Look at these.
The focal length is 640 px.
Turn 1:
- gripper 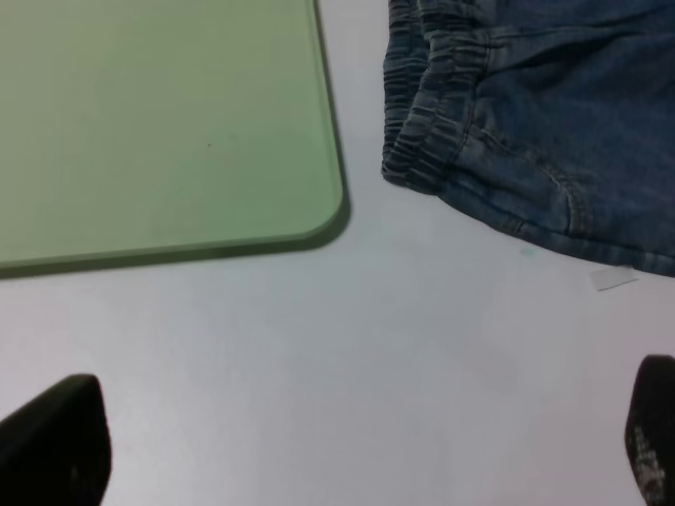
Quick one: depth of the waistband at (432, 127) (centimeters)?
39.3 cm

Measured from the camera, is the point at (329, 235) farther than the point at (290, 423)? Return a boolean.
true

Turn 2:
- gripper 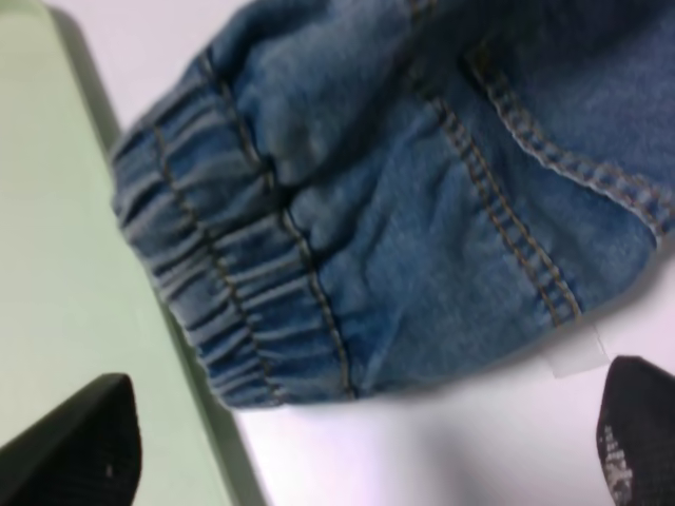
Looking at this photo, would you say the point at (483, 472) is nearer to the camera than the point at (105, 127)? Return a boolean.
true

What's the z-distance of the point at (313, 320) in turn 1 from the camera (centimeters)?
34.2 cm

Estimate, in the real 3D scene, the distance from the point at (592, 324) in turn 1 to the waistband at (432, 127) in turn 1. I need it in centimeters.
14.7 cm

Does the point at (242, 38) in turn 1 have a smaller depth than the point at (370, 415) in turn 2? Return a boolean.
false

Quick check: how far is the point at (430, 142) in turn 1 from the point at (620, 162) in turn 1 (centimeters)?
11.7 cm

